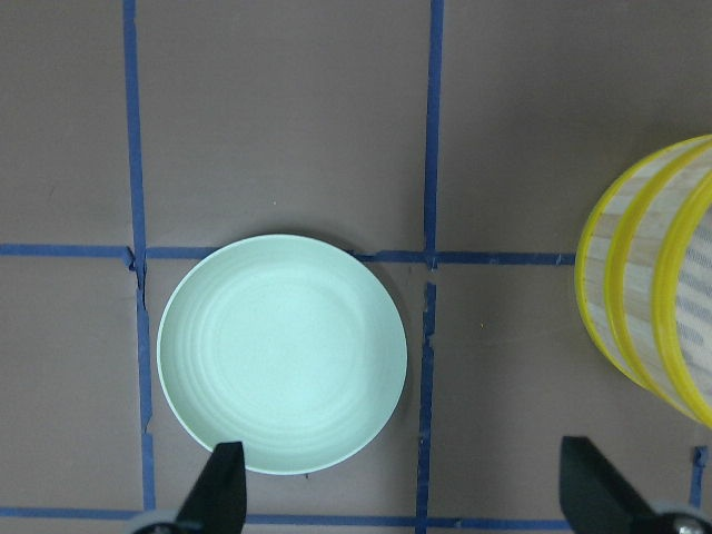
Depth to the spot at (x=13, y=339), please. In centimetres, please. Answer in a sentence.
I'd say 45cm.
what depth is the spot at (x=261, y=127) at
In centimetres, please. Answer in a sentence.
It's 42cm away.
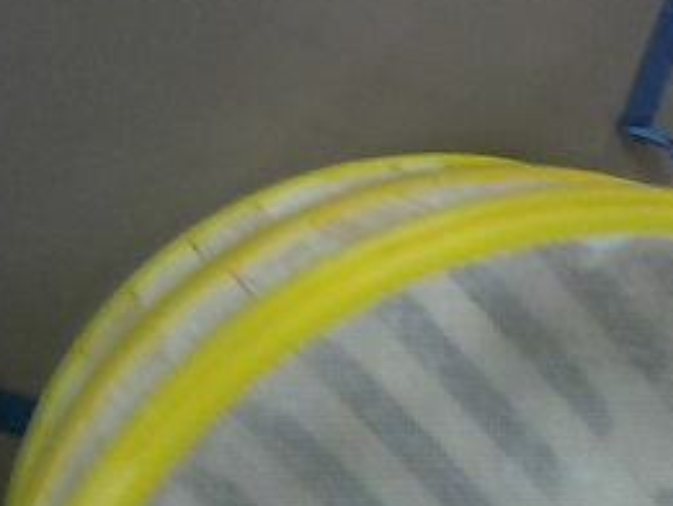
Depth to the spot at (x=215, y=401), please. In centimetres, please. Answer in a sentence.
I'd say 20cm.
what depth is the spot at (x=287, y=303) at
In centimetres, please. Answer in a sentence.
It's 20cm away.
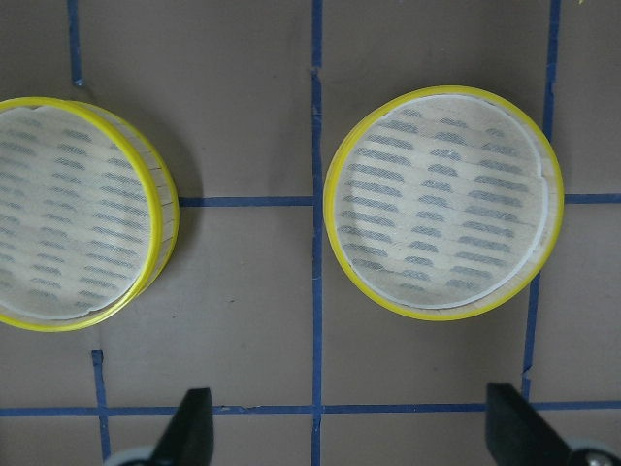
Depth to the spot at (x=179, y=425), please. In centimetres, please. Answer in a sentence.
I'd say 12cm.
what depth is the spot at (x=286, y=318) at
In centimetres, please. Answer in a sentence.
It's 50cm away.
